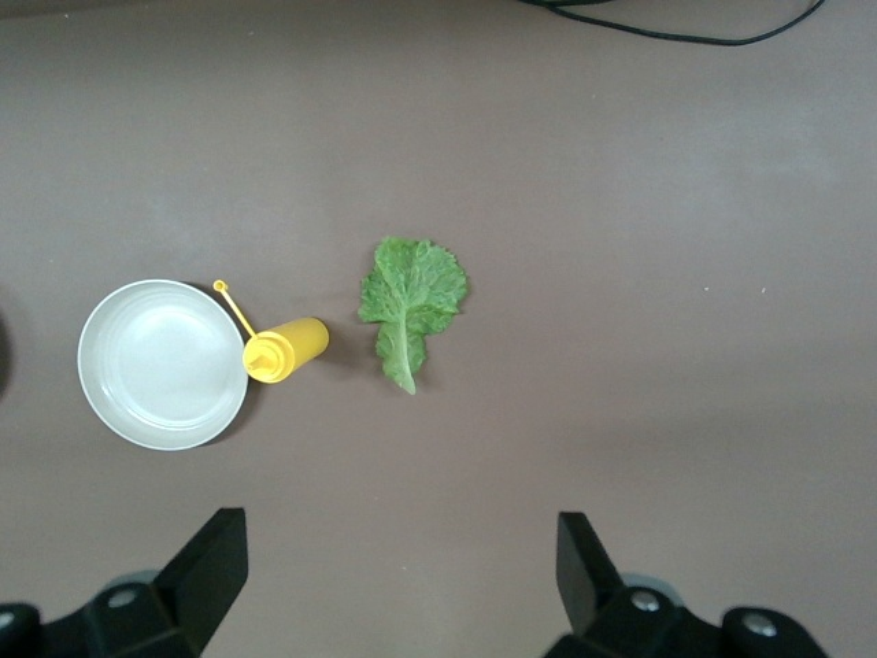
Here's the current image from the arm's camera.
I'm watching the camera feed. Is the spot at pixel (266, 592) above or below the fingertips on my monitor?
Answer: below
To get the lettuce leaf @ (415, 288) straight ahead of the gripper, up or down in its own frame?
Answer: up
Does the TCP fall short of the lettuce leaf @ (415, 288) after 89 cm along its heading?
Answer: no
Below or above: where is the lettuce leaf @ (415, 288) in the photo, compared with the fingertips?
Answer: above
